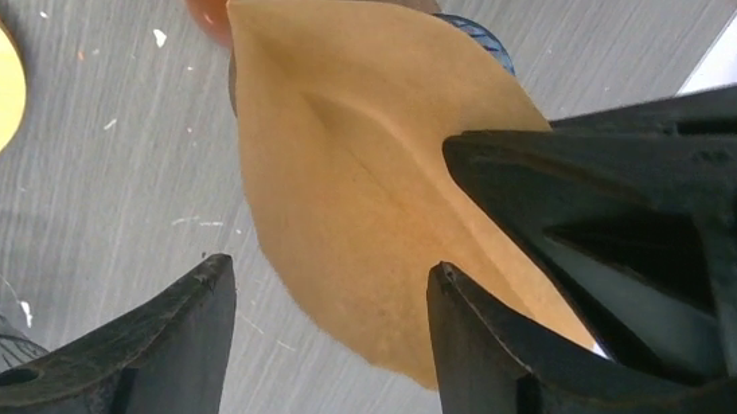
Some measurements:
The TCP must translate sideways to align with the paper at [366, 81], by 0.9 cm right.
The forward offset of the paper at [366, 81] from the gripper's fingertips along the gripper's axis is 2.9 cm.
